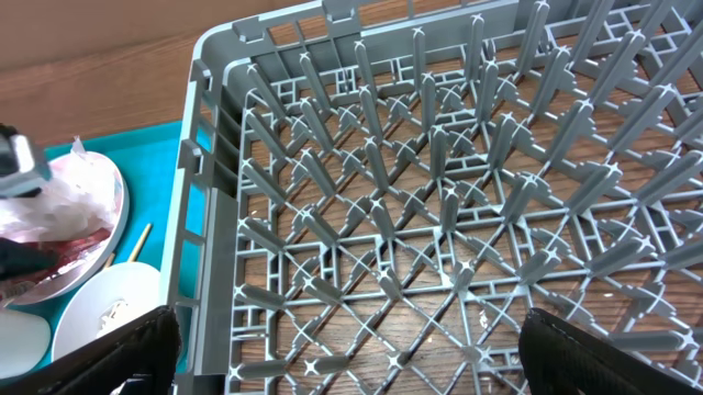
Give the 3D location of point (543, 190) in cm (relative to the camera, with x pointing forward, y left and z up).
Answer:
(30.7, -16.9, 0.5)

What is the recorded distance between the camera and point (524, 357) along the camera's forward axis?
0.306ft

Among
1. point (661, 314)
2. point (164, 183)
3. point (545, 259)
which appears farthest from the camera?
point (164, 183)

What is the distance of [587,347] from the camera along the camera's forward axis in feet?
0.231

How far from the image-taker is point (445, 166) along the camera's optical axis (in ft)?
1.130

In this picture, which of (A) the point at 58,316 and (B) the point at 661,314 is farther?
(A) the point at 58,316

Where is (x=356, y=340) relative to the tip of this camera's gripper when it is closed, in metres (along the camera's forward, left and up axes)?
(0.205, -0.007, -0.087)

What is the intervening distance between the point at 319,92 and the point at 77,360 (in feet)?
1.111

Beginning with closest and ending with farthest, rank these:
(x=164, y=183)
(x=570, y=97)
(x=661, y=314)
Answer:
(x=661, y=314)
(x=570, y=97)
(x=164, y=183)

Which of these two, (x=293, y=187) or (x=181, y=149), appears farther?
(x=293, y=187)

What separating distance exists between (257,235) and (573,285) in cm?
25.8

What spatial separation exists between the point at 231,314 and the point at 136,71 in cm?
41.5

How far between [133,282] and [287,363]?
0.174m

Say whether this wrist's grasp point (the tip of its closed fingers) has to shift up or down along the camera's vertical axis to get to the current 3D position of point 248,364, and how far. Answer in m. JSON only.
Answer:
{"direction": "down", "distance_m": 0.082}

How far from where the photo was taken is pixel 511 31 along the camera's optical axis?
1.243 ft

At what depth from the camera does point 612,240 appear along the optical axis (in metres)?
0.282

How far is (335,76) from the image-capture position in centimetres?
41.2

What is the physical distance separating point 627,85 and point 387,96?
0.765 feet

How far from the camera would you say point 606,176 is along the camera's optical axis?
0.234m

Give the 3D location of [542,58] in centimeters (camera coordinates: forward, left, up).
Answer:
(36.2, -19.8, 14.0)

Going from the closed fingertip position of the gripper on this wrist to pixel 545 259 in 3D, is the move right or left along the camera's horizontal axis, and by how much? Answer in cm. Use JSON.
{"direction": "right", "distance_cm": 12.3}

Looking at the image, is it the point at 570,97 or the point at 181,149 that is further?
the point at 570,97

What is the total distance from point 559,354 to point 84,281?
1.490 ft

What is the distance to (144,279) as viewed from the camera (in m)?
0.345

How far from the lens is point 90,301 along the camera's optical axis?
33.9 cm

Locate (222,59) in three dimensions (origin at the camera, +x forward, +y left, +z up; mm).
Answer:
(385, 136, 147)

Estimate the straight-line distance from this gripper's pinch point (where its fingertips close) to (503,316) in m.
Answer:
0.219
